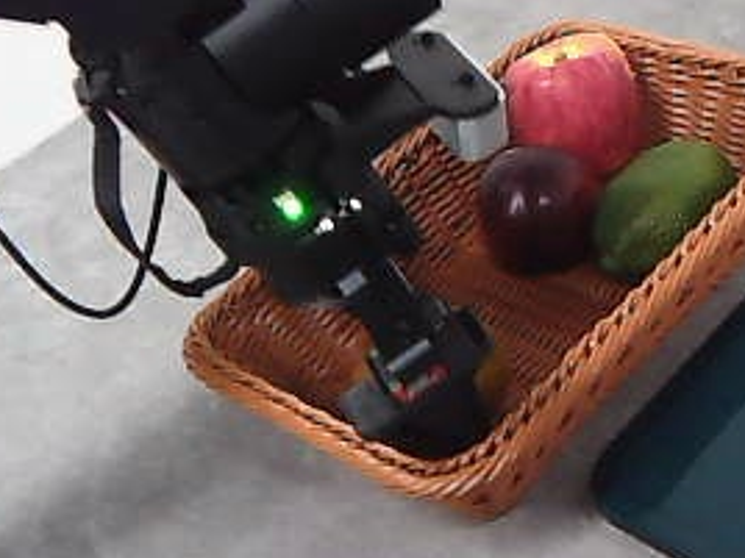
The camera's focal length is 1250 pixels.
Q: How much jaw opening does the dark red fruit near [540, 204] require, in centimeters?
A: 5 cm
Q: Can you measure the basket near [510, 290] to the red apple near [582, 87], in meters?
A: 0.11 m
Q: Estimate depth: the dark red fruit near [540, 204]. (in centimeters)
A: 58 cm
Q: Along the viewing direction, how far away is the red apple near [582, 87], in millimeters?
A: 616 mm
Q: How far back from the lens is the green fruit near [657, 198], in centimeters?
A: 57 cm
